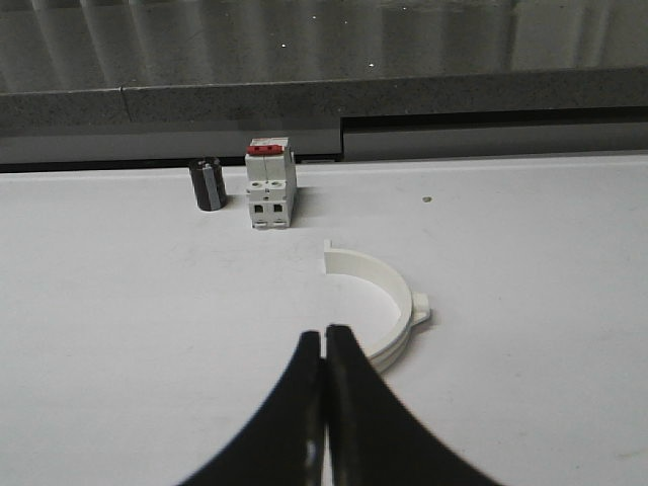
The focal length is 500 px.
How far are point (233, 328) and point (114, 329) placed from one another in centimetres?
8.5

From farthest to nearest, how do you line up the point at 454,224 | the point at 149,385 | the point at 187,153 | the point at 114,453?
the point at 187,153
the point at 454,224
the point at 149,385
the point at 114,453

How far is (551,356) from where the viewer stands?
1.021 ft

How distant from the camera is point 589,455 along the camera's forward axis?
0.838ft

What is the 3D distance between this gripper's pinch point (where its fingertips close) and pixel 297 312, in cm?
24.6

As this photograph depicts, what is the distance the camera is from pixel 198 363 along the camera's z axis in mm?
324

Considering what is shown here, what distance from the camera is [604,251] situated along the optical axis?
0.397 metres

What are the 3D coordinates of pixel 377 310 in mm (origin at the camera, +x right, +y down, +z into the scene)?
(40, 57, 357)

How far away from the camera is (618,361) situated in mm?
305

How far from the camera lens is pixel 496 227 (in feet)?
1.432

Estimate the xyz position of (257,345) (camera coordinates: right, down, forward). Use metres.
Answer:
(-0.042, 0.077, 0.335)

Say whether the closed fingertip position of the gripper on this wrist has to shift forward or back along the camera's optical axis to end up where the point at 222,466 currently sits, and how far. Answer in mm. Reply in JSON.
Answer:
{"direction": "back", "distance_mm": 52}

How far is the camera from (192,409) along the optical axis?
0.295 meters

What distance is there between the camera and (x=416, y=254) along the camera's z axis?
41.0 cm

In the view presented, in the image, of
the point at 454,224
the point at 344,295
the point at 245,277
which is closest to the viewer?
the point at 344,295

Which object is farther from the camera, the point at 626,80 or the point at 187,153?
the point at 187,153

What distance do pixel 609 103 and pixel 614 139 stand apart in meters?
0.061

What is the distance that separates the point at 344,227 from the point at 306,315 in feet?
0.391

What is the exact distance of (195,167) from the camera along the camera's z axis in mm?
473

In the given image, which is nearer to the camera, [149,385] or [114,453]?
[114,453]

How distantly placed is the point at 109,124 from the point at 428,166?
1.156 feet

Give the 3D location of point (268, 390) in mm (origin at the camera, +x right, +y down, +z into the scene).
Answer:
(-32, 96, 304)

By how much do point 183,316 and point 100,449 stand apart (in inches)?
4.21

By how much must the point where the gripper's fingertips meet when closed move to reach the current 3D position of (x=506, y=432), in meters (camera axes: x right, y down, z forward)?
(0.097, 0.076, 0.153)

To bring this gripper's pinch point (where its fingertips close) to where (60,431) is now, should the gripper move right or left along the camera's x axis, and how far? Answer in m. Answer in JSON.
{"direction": "left", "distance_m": 0.152}

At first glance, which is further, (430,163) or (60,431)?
(430,163)
